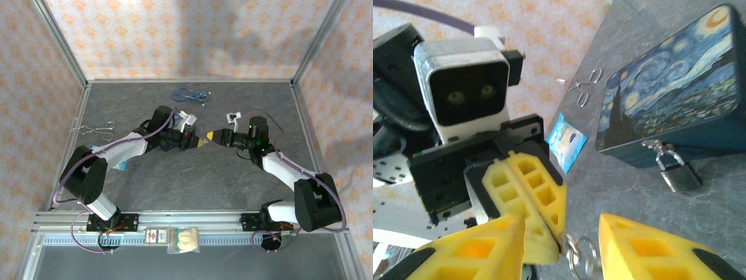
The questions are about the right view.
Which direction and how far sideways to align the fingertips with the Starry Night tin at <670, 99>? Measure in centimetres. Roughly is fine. 11 centimetres right
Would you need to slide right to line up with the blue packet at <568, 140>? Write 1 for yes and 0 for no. 1
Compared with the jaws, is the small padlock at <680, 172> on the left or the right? right
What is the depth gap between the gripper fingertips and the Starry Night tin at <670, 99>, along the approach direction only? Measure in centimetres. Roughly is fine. 15 centimetres
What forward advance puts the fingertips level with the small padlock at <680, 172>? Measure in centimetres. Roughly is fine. 13 centimetres
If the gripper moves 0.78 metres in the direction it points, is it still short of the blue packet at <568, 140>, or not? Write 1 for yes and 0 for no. 0
